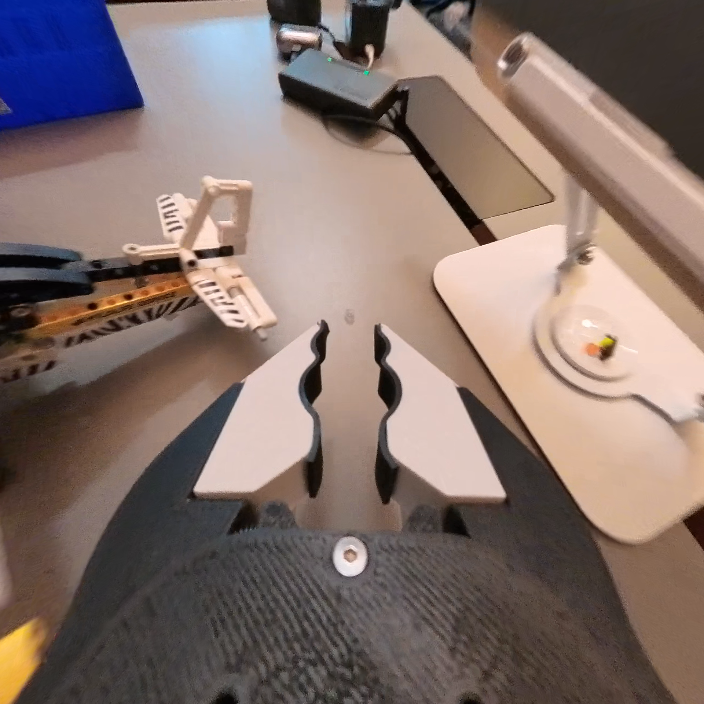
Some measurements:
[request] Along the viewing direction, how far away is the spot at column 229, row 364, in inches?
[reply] Its depth is about 8.1 in.
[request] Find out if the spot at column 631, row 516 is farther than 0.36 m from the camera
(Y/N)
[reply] N
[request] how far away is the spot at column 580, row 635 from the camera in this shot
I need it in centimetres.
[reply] 4.2 cm, roughly.
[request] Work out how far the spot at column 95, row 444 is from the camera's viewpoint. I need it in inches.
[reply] About 7.0 in from the camera.
